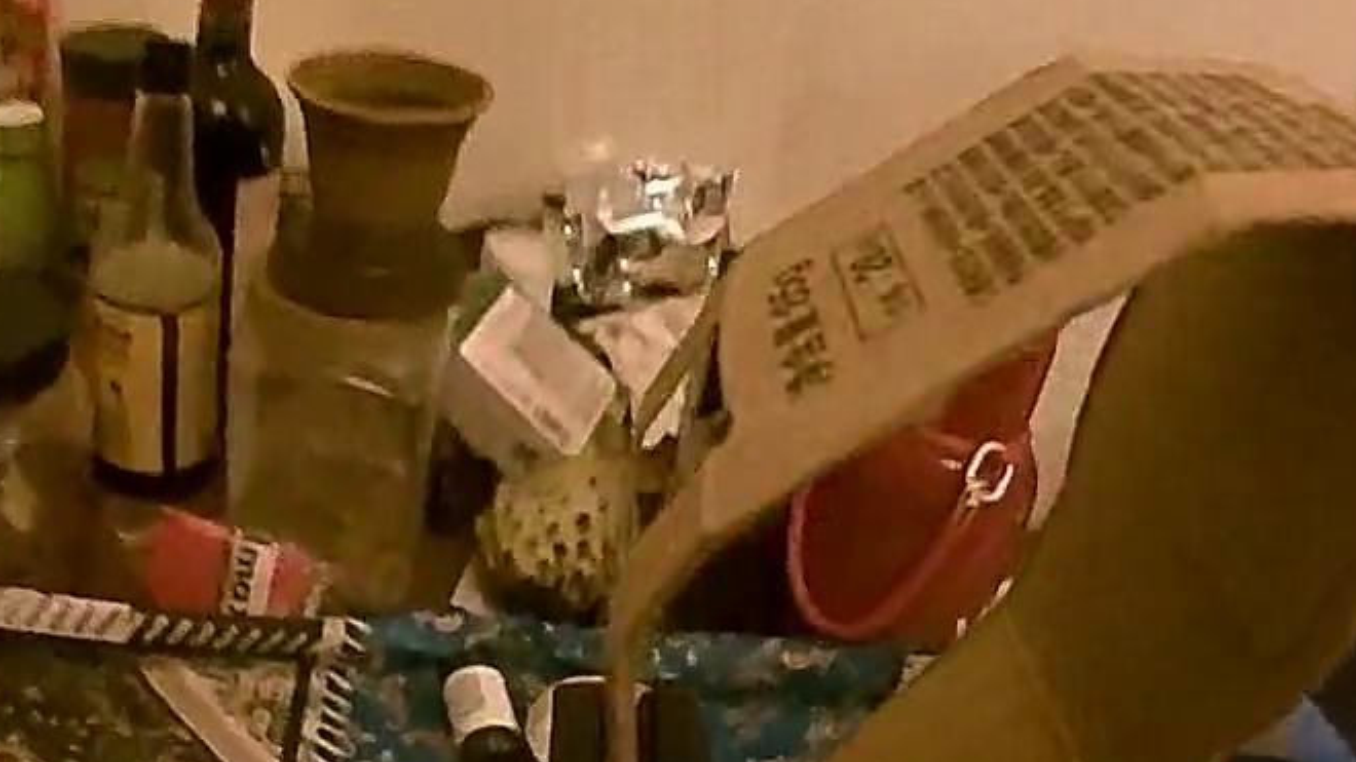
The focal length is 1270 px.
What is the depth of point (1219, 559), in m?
0.113
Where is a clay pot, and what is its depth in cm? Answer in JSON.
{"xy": [383, 113], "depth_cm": 48.2}
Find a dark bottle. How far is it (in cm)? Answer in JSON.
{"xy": [235, 95], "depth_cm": 59.1}
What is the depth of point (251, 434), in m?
0.538
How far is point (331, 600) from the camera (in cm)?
53.0
